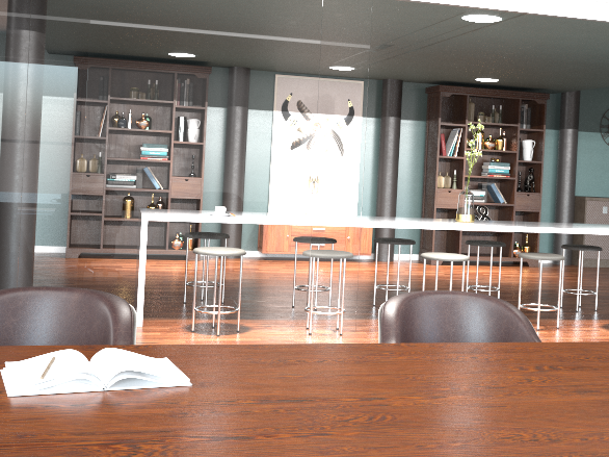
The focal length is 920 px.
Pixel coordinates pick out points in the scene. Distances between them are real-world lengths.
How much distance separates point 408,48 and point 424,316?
5267 mm

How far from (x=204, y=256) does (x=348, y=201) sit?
717 mm

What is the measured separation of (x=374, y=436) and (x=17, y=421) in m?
0.50

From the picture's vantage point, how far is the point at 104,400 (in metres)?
1.47

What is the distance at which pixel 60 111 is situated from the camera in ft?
13.4

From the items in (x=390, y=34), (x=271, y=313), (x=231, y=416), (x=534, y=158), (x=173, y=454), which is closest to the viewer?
(x=173, y=454)

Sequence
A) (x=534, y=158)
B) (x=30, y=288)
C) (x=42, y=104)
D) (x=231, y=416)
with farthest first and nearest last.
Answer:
1. (x=534, y=158)
2. (x=42, y=104)
3. (x=30, y=288)
4. (x=231, y=416)

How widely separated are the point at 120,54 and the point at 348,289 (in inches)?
59.0

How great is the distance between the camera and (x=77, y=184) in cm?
411

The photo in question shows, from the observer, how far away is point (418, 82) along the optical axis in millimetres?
10390

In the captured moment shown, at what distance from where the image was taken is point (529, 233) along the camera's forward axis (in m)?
10.6

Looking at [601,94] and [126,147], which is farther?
[601,94]

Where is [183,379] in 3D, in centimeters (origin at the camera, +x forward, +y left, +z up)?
(158, 20, -25)

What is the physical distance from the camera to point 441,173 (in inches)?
414

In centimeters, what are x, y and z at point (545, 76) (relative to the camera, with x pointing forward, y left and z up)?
(886, -237, 149)

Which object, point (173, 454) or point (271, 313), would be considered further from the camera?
point (271, 313)

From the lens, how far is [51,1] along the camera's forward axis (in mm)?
4025

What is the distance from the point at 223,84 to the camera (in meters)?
4.20

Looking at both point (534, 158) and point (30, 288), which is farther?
point (534, 158)

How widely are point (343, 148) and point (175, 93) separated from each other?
81cm

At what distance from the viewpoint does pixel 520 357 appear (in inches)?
74.6

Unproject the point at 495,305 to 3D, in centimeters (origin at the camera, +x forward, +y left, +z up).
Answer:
(240, -50, -20)

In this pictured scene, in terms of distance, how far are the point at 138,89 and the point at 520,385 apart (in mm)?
2863
